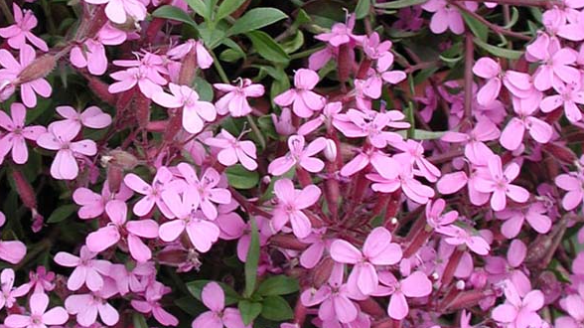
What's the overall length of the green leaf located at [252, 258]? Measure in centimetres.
The maximum extent of the green leaf located at [252, 258] is roughly 2.0 cm.
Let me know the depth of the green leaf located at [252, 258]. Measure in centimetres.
Looking through the camera, the green leaf located at [252, 258] is about 42.6 cm away.
